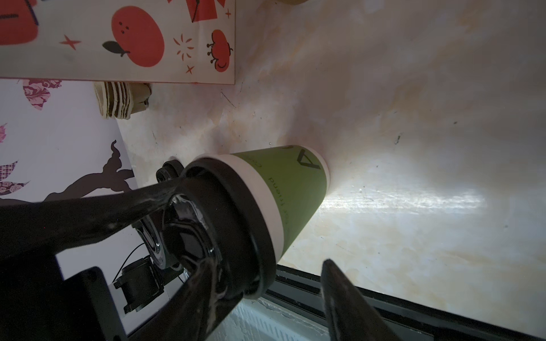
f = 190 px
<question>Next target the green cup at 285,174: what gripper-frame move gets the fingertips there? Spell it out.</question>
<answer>Right two centimetres, up two centimetres, forward five centimetres</answer>
